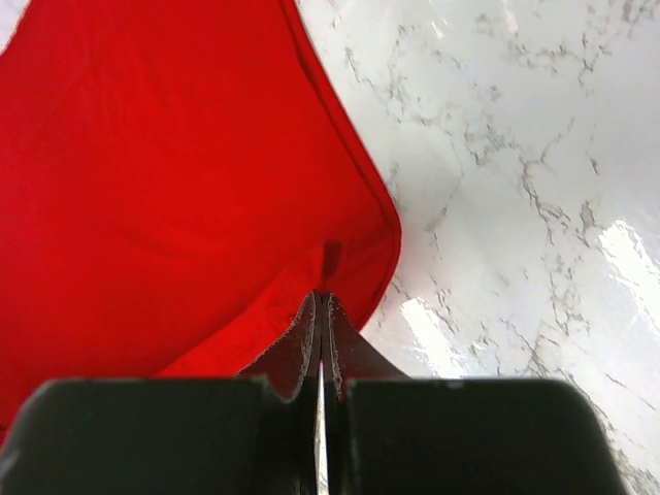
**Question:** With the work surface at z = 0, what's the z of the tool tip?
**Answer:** about 83 millimetres

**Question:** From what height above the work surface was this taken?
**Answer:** about 207 millimetres

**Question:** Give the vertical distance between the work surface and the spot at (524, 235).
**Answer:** about 0 millimetres

